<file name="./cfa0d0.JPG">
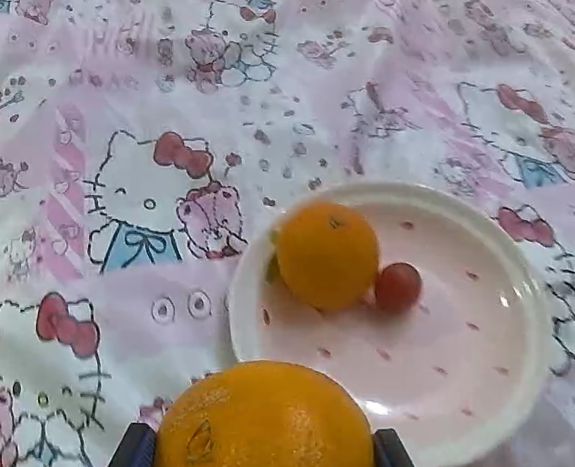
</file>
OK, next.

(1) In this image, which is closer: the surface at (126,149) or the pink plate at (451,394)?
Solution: the pink plate at (451,394)
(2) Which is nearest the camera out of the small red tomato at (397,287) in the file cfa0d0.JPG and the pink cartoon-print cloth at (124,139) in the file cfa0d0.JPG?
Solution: the small red tomato
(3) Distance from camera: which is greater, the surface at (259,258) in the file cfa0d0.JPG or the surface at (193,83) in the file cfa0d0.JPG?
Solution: the surface at (193,83) in the file cfa0d0.JPG
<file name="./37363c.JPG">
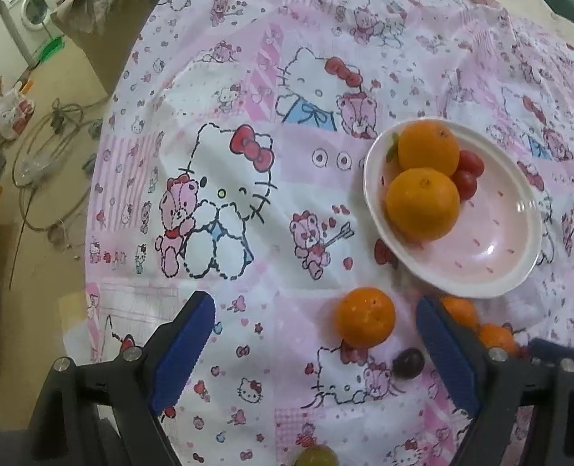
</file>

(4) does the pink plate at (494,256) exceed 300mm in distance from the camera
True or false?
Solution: false
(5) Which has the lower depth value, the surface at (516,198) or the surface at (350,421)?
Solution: the surface at (350,421)
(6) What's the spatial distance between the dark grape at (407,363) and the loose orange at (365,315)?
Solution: 61mm
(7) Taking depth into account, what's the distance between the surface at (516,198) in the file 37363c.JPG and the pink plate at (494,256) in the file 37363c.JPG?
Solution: 77mm
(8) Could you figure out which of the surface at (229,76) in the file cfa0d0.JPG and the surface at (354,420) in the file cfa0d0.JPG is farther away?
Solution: the surface at (229,76) in the file cfa0d0.JPG
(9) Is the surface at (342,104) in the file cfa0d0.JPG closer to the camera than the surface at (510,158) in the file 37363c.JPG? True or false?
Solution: false
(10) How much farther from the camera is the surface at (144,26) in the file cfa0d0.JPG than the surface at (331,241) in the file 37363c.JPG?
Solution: 198mm
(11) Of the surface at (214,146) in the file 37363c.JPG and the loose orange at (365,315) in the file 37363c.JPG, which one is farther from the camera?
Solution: the surface at (214,146) in the file 37363c.JPG
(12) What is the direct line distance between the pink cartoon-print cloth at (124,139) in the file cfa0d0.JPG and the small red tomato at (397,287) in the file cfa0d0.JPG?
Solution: 236mm
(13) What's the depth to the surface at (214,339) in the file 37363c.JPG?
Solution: 175mm
